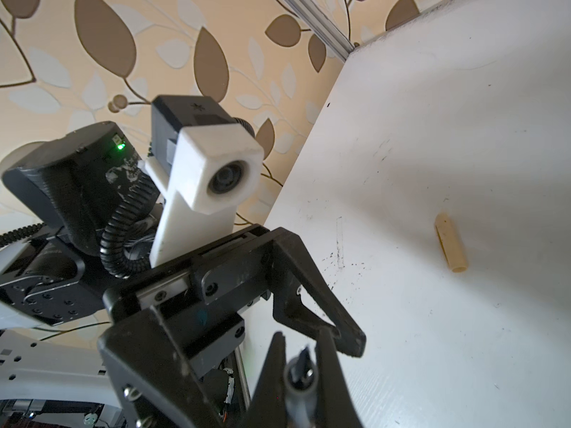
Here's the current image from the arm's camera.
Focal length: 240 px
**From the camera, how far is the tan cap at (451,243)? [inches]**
8.8

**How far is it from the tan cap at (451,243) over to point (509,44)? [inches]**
9.2

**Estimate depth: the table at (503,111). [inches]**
9.3

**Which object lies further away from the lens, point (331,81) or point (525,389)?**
point (331,81)

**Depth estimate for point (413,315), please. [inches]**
9.4

